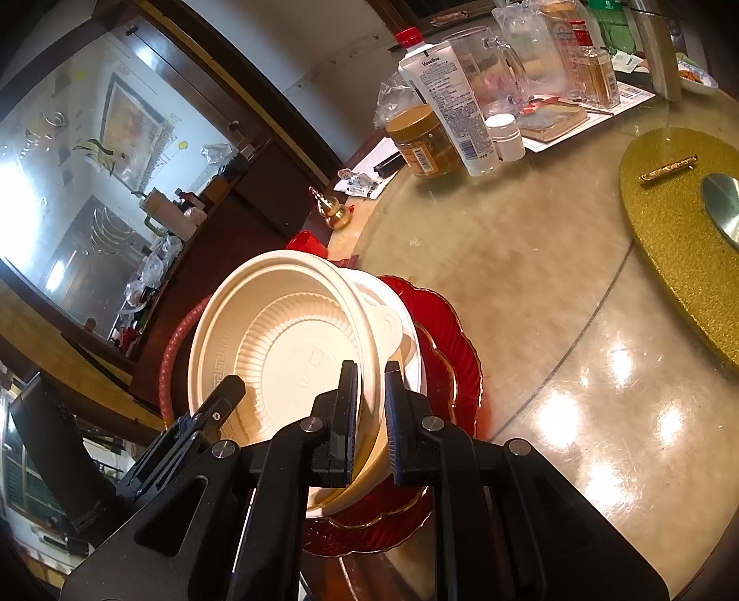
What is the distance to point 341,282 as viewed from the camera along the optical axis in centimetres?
13.3

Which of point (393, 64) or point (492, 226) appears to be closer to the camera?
point (492, 226)

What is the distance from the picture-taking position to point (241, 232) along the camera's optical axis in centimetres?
107.4

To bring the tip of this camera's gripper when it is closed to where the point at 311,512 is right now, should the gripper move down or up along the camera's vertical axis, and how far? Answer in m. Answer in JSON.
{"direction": "down", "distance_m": 0.063}

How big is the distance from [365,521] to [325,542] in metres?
0.029

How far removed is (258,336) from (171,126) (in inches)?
53.40

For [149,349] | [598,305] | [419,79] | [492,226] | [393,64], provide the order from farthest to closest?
[393,64] → [149,349] → [492,226] → [419,79] → [598,305]

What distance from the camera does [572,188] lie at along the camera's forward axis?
232 mm

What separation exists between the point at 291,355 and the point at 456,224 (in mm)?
229

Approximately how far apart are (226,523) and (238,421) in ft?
0.472

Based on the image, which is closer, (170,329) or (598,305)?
(598,305)

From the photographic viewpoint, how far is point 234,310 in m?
0.183

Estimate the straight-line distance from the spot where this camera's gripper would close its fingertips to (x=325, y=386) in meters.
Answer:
0.052

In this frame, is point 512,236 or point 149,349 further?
point 149,349

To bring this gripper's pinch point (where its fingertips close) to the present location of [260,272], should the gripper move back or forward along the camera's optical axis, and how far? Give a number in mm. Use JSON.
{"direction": "forward", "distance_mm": 41}

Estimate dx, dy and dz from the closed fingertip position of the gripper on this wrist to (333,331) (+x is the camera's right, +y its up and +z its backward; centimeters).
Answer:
(-2.1, 1.9, -4.7)

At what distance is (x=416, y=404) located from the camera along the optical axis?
94 millimetres

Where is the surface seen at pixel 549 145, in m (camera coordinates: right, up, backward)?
(0.213, 0.182, -0.243)

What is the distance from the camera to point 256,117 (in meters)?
1.111

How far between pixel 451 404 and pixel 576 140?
373mm

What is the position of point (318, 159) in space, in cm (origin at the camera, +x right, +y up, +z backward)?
(-28.1, 83.5, -150.3)

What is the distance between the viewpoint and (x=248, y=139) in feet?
3.958

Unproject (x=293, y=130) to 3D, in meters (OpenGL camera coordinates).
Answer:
(-0.405, 0.959, -1.350)

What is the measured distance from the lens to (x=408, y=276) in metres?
0.305

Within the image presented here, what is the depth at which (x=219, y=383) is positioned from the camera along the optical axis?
7.11 inches

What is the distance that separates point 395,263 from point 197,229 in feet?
3.098

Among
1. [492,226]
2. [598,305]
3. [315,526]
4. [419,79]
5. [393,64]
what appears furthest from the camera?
[393,64]
